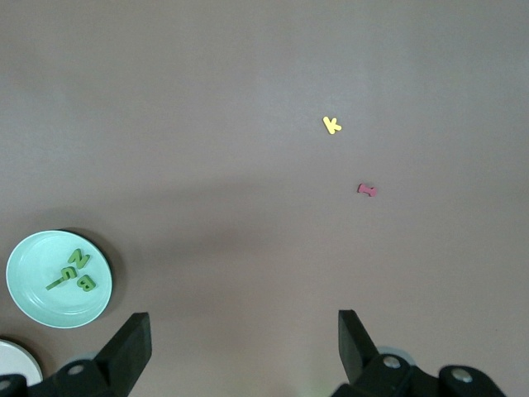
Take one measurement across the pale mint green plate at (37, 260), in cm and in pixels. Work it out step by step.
True size ≈ 19.4 cm
Opposite edges: (59, 231), (59, 327)
Size in pixels = 327 − 231 = 96 px
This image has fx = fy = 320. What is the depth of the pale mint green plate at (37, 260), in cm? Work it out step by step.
Distance from the camera = focal length × true size / size in pixels = 320 × 19.4 / 96 = 64.7 cm
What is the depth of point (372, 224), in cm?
61.3
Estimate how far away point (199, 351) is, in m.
0.662
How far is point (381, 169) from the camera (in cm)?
59.4
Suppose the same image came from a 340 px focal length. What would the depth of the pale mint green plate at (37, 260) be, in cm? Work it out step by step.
Distance from the camera = focal length × true size / size in pixels = 340 × 19.4 / 96 = 68.7 cm
